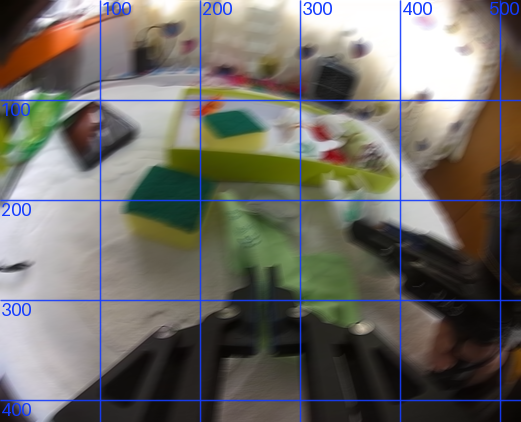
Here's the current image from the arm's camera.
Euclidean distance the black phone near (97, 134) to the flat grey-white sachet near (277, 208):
225 millimetres.
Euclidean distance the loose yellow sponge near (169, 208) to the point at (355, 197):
137 millimetres.
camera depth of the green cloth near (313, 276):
147 millimetres.
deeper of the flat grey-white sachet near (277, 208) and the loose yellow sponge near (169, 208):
The flat grey-white sachet.
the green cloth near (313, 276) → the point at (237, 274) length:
58 millimetres.
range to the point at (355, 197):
147 millimetres.
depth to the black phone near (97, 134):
162 millimetres.
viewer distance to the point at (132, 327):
93 millimetres.
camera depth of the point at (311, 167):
181 millimetres.
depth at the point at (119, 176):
153 millimetres.
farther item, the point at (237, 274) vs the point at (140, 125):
The point at (140, 125).
